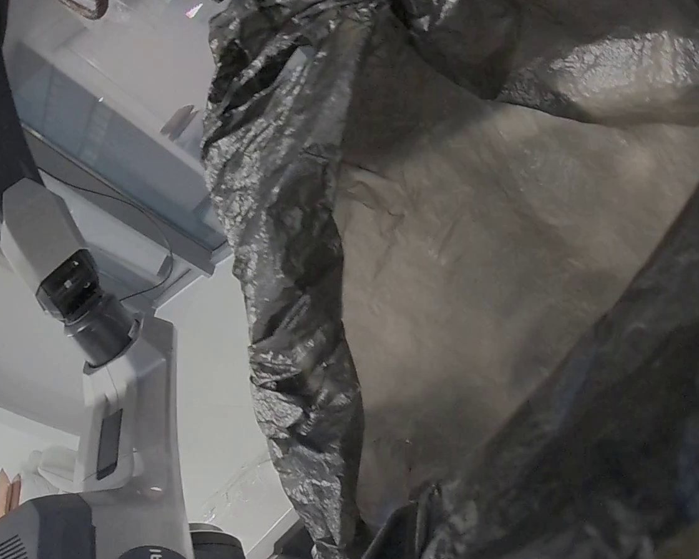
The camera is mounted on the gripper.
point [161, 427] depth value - 11.9 inches
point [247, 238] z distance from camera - 4.8 inches
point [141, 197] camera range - 69.0 inches
